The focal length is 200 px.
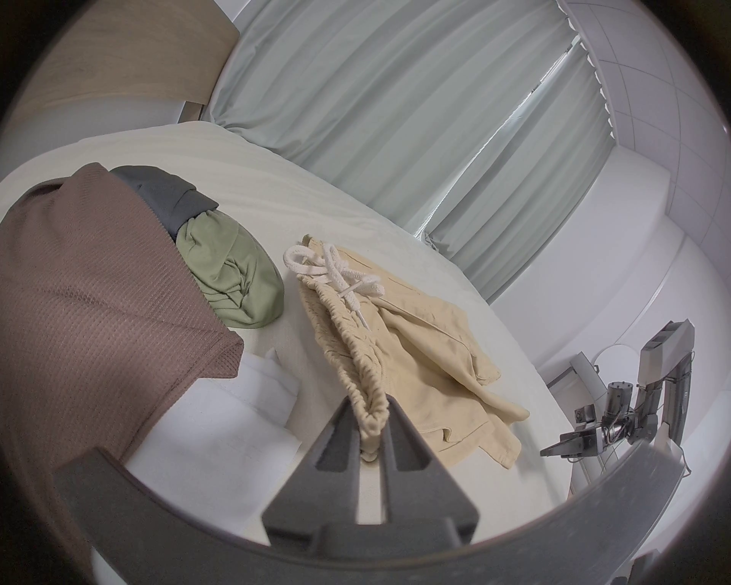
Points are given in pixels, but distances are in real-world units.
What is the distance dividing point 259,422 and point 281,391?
0.028 metres

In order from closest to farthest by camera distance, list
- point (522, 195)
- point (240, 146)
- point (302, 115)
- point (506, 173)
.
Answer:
point (240, 146), point (302, 115), point (506, 173), point (522, 195)

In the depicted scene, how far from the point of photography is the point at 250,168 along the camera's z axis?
438mm

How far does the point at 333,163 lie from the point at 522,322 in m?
2.162

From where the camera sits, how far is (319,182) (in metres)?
0.818

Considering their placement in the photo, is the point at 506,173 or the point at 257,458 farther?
the point at 506,173

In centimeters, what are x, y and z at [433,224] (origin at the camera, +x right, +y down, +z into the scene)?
(48.1, -48.2, 130.0)

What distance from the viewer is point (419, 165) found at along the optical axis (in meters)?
1.006

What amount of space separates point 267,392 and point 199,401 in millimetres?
45

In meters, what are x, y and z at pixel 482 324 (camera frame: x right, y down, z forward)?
(0.438, 0.119, 0.669)

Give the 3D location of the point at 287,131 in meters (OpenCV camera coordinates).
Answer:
(-0.374, -0.780, 0.749)

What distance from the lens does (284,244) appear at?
0.932 feet

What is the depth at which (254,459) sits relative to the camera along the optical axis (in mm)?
83

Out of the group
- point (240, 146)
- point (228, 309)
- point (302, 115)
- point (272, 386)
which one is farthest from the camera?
point (302, 115)

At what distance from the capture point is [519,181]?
110.3 centimetres

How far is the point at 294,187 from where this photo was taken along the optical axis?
0.528m

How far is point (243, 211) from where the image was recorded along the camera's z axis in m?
0.273

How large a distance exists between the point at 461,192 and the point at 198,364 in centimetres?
147.4

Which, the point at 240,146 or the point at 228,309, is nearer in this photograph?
the point at 228,309

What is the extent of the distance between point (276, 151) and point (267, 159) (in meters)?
0.274

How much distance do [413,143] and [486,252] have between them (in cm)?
113.7

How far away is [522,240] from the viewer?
58.31 inches

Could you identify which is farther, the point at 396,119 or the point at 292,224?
the point at 396,119
